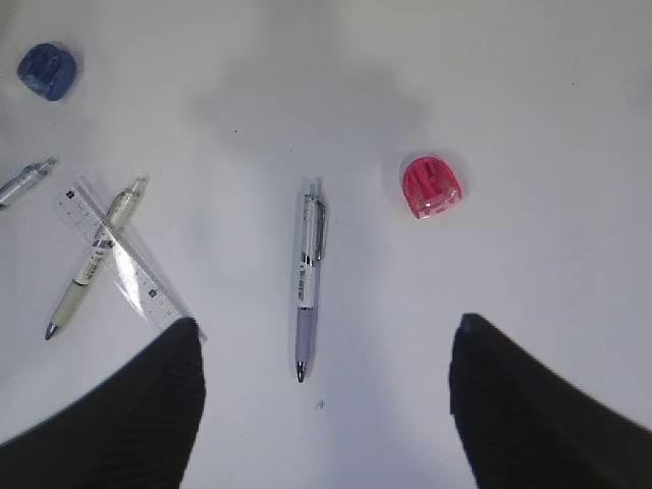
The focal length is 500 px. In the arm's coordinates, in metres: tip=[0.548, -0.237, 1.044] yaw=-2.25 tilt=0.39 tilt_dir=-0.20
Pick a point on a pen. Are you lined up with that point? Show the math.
Pen: at (308, 276)
Where the gripper would land: (380, 231)
Error right in the image ≈ -0.053 m
Error up in the image ≈ -0.034 m
Image right, in the arm's axes = (cos(yaw), sin(yaw)) = (cos(-2.25), sin(-2.25)) = (-0.628, -0.778)
Image up, in the arm's axes = (-sin(yaw), cos(yaw)) = (0.778, -0.628)
Move = error right × image right + error up × image up = -0.053 × (-0.628, -0.778) + (-0.034) × (0.778, -0.628) = (0.007, 0.063) m
Goal = tip + move = (0.548, -0.237) + (0.007, 0.063) = (0.555, -0.174) m
Length of the move = √(0.007² + 0.063²) = 0.063 m
Lined up (within 0.02 m)? 0.063 ≥ 0.02, so no
